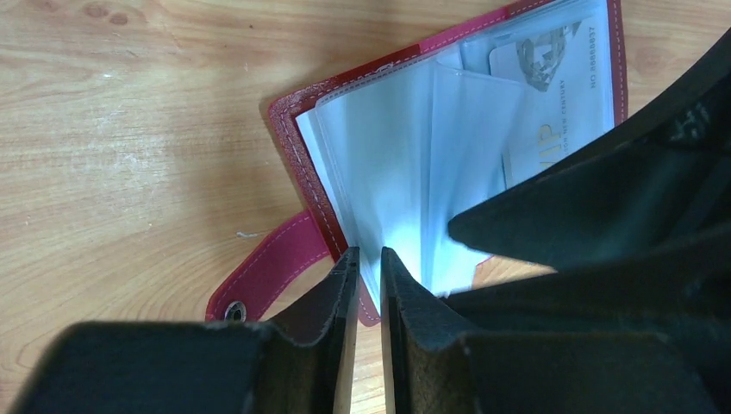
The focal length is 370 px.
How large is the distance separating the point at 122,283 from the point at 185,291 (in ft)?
0.064

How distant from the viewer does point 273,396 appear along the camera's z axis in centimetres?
3.4

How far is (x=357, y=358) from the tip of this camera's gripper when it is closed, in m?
0.056

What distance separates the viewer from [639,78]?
7.33 inches

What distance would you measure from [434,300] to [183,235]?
88mm

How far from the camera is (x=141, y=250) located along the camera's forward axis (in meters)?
0.123

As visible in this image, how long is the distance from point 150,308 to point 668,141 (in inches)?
6.61

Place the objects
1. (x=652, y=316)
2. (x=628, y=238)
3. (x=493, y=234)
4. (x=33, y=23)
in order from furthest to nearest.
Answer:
(x=493, y=234), (x=628, y=238), (x=33, y=23), (x=652, y=316)

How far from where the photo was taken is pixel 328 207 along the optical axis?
0.137 meters

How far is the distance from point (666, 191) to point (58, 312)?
19.0 cm

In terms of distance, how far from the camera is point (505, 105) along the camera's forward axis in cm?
14.7

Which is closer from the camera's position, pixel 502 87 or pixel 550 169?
pixel 550 169

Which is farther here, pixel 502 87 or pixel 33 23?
pixel 502 87

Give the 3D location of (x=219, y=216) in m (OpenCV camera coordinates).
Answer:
(-0.053, 0.002, 0.129)

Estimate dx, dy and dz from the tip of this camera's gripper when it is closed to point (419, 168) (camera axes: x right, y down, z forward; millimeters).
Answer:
(19, -34, -7)

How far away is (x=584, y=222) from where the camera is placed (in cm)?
12.1

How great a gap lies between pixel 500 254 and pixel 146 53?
13.7 centimetres

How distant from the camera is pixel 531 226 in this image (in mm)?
131

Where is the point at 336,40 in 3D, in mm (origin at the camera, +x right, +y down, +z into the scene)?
(-12, -58, 126)

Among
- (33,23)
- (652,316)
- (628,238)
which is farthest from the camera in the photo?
(628,238)

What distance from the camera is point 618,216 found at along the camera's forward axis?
0.115 meters

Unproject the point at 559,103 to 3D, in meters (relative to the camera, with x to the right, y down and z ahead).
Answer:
(0.078, -0.045, 0.154)

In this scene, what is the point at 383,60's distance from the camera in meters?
0.132

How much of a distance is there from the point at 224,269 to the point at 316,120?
0.209 ft

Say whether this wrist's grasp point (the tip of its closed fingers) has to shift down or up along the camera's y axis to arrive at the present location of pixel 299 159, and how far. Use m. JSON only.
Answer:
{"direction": "up", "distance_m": 0.035}

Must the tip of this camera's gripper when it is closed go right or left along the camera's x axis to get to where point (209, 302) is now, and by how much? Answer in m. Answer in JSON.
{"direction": "left", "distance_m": 0.053}

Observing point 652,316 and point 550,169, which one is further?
point 550,169
